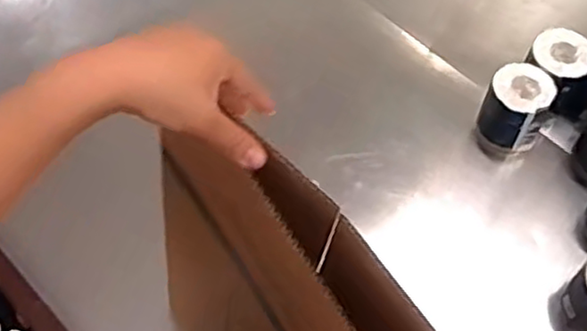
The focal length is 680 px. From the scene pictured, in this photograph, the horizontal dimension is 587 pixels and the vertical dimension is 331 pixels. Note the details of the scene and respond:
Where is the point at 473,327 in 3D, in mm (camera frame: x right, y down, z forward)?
(282, 254, 1065)

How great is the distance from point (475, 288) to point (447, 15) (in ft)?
1.66

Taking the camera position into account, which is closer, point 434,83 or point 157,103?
point 157,103

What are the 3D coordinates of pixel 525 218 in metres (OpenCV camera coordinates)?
(0.364, 0.082, 1.059)

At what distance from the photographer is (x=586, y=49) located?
1.01 m

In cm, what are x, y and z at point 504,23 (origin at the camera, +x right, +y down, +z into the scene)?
(38.2, -25.6, 121.7)

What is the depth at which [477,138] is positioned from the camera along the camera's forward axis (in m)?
1.08

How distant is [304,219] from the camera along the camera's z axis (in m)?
0.49

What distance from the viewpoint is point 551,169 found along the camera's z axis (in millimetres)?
1079

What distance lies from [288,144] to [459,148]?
0.904 ft

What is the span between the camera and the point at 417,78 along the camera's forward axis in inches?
42.52

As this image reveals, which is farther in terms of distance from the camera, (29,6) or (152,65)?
(29,6)

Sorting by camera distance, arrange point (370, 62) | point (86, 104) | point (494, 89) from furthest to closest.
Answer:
1. point (370, 62)
2. point (494, 89)
3. point (86, 104)

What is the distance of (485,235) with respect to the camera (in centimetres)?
106.4

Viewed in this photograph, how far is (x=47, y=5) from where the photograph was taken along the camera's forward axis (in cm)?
117.9

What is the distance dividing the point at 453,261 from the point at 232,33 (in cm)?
52.8

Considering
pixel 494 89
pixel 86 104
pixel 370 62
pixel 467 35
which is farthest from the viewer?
pixel 467 35

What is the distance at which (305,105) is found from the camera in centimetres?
111.6

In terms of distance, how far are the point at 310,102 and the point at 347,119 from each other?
0.224 feet

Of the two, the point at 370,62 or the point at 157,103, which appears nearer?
the point at 157,103

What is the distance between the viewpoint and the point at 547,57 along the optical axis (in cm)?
102.4

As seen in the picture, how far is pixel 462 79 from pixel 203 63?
71.2 centimetres

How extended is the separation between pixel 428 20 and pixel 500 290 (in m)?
0.50
